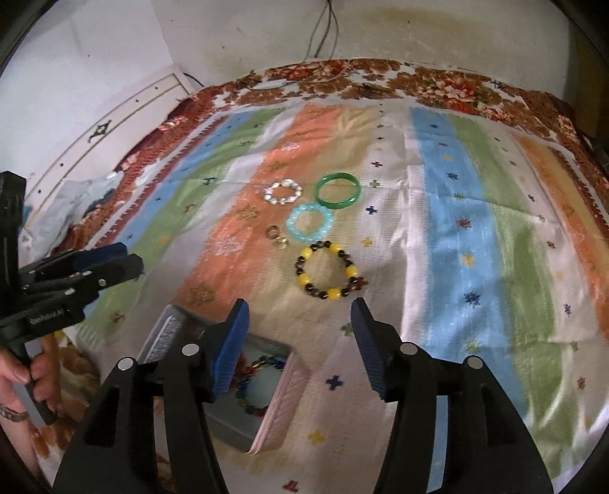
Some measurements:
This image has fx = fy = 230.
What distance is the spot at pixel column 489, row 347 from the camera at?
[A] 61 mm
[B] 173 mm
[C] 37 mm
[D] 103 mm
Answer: [B]
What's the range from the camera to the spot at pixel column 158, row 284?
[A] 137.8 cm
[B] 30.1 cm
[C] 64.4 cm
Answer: [B]
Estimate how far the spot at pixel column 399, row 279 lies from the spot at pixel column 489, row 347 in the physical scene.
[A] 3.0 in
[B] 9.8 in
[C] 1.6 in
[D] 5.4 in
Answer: [D]
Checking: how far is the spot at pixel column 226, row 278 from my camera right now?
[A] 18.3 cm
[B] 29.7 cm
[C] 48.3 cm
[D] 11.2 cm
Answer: [B]
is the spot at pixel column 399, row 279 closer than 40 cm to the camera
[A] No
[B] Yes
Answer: [B]
